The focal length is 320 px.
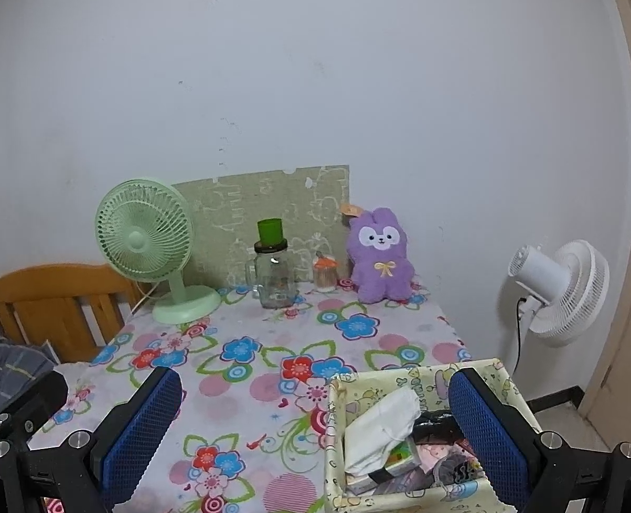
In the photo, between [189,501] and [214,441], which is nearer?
[189,501]

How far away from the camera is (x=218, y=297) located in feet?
2.435

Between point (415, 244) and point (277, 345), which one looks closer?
point (277, 345)

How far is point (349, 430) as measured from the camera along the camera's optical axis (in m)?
0.295

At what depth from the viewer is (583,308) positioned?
0.532m

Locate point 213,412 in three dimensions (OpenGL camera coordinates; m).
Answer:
(-0.144, -0.217, -0.402)

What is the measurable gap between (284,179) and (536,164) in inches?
27.22

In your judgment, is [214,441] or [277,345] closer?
[214,441]

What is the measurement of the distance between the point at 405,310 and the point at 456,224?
30.3 cm

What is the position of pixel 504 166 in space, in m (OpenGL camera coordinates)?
(0.497, 0.245, -0.727)

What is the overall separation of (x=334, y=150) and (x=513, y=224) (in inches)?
20.74

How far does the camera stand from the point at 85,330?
850 mm

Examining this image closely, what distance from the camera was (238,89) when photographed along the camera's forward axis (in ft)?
2.209

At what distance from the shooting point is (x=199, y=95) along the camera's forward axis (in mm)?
673

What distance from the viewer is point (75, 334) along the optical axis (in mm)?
842

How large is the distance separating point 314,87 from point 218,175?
0.308 m

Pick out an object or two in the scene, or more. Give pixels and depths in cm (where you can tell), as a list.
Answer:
- white cloth (382, 430): 25.3 cm
- white floor fan (563, 286): 61.6 cm
- pale yellow fabric box (421, 449)

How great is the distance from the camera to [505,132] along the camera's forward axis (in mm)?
697
